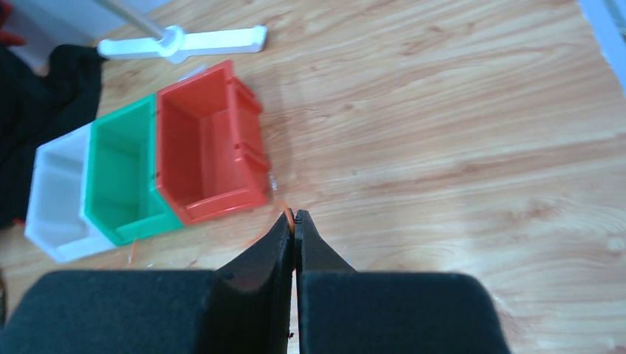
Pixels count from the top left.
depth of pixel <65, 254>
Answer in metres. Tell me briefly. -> About 0.466 m from the camera.
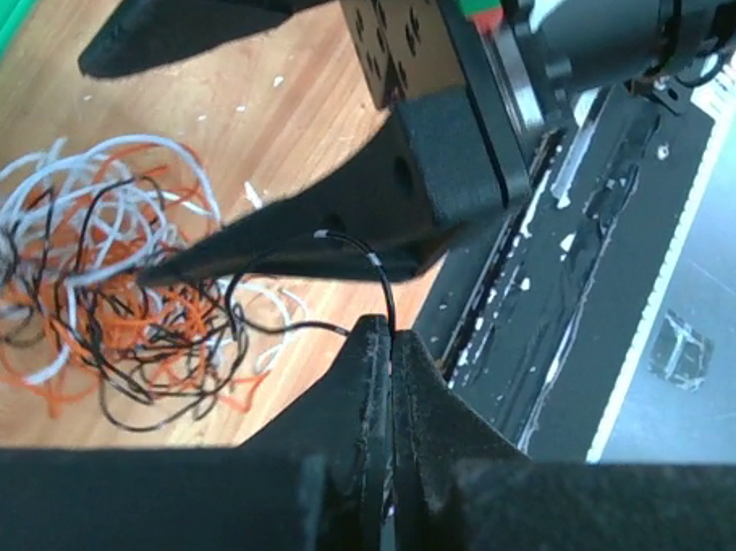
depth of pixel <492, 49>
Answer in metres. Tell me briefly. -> About 0.115 m from the camera.
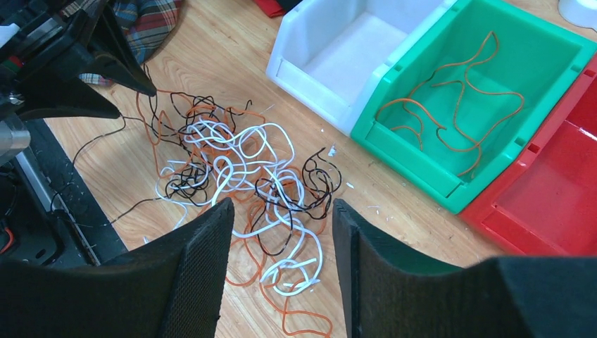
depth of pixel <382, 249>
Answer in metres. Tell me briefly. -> About 0.085 m from the camera.
